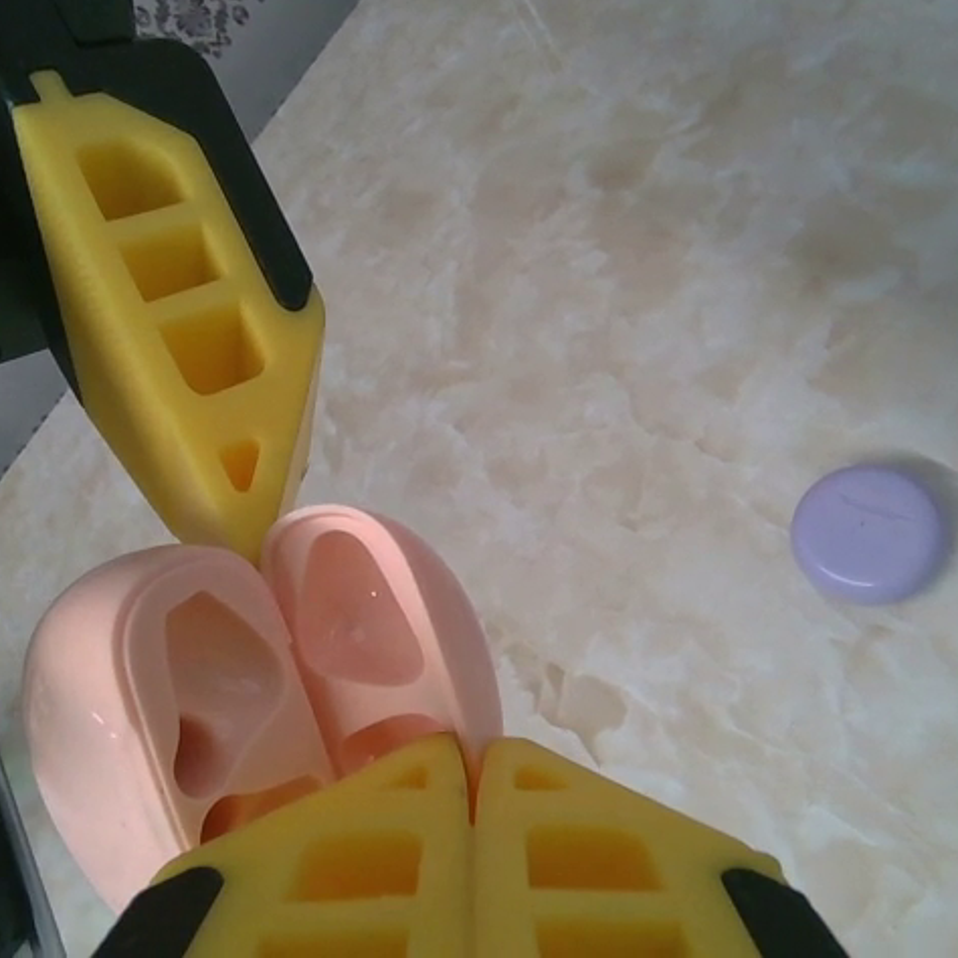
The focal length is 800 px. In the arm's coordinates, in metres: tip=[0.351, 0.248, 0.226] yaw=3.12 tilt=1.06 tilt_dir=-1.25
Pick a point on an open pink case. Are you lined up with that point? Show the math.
Open pink case: at (227, 696)
Spot straight below the gripper: (816, 866)
Gap right in the image ≈ -0.019 m
Gap up in the image ≈ 0.009 m
Image right, in the arm's axes = (cos(yaw), sin(yaw)) = (cos(3.12), sin(3.12)) = (-1.000, 0.022)
Image up, in the arm's axes = (-sin(yaw), cos(yaw)) = (-0.022, -1.000)
Move = gap right * image right + gap up * image up = -0.019 * (-1.000, 0.022) + 0.009 * (-0.022, -1.000) = (0.019, -0.009) m
Goal = tip + move = (0.351, 0.248) + (0.019, -0.009) = (0.370, 0.239) m
Distance to move = sqrt(0.019^2 + (-0.009)^2) = 0.021 m
Lined up (within 0.02 m)? 0.021 >= 0.02, so no
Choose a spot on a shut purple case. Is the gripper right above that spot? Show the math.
Shut purple case: at (868, 530)
Spot straight below the gripper: (816, 866)
Gap right in the image ≈ 0.042 m
Gap up in the image ≈ 0.100 m
Image right, in the arm's axes = (cos(yaw), sin(yaw)) = (cos(3.12), sin(3.12)) = (-1.000, 0.022)
Image up, in the arm's axes = (-sin(yaw), cos(yaw)) = (-0.022, -1.000)
Move = gap right * image right + gap up * image up = 0.042 * (-1.000, 0.022) + 0.100 * (-0.022, -1.000) = (-0.044, -0.099) m
Goal = tip + move = (0.351, 0.248) + (-0.044, -0.099) = (0.307, 0.149) m
Distance to move = sqrt((-0.044)^2 + (-0.099)^2) = 0.108 m
Lined up (within 0.02 m)? 0.108 >= 0.02, so no
